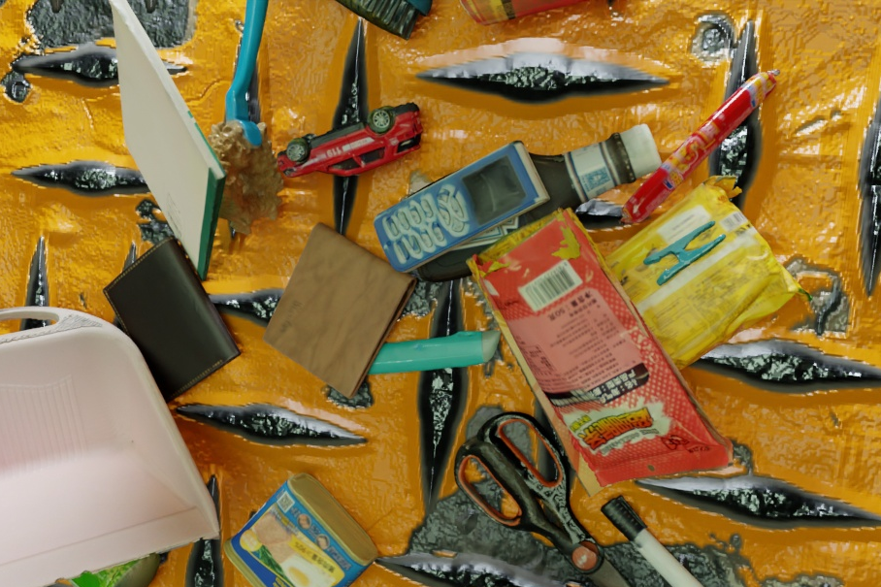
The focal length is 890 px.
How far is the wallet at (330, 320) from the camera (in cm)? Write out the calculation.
Endpoints: (367, 250), (303, 368)
Physical size: about 11.0 cm
Size in the image = sqrt((367 - 303)^2 + (368 - 250)^2) = 134 px
Distance = focal length * physical size / size in the image = 890 * 11.0 / 134 = 73.1 cm
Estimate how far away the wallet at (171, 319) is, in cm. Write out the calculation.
Endpoints: (136, 258), (209, 375)
Physical size: about 12.1 cm
Size in the image = sqrt((209 - 136)^2 + (375 - 258)^2) = 138 px
Distance = focal length * physical size / size in the image = 890 * 12.1 / 138 = 78.0 cm
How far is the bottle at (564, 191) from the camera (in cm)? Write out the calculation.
Endpoints: (414, 271), (653, 136)
Physical size: about 20.7 cm
Size in the image = sqrt((653 - 414)^2 + (271 - 136)^2) = 274 px
Distance = focal length * physical size / size in the image = 890 * 20.7 / 274 = 67.2 cm
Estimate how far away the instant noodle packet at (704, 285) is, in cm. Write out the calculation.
Endpoints: (645, 324), (766, 240)
Physical size: about 10.5 cm
Size in the image = sqrt((766 - 645)^2 + (324 - 240)^2) = 147 px
Distance = focal length * physical size / size in the image = 890 * 10.5 / 147 = 63.6 cm
